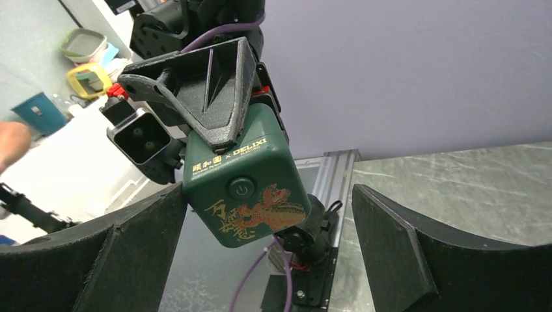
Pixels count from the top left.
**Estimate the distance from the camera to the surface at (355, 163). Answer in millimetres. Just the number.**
713

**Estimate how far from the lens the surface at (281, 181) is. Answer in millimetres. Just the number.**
138

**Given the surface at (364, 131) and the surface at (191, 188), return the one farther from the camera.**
surface at (364, 131)

